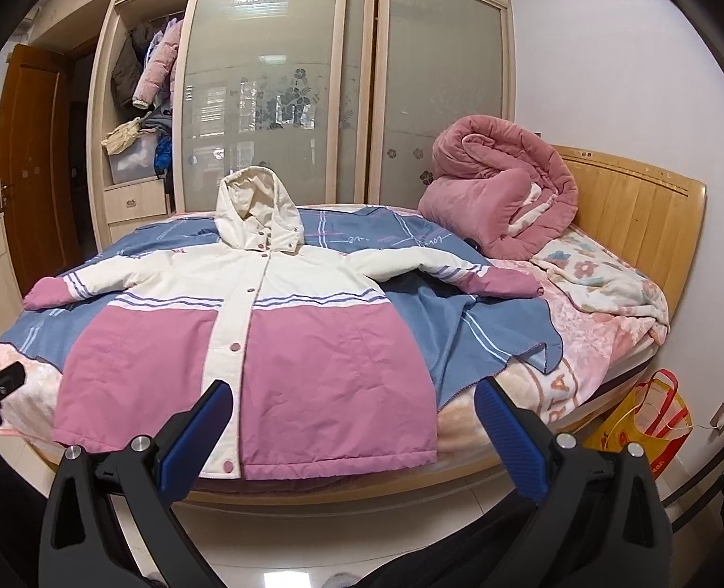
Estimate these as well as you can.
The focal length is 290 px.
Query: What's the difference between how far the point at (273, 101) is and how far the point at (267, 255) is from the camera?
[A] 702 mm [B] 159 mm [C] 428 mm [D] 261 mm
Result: C
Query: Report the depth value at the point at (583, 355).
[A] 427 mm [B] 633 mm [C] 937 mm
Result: A
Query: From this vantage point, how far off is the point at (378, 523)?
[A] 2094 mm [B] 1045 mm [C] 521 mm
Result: C
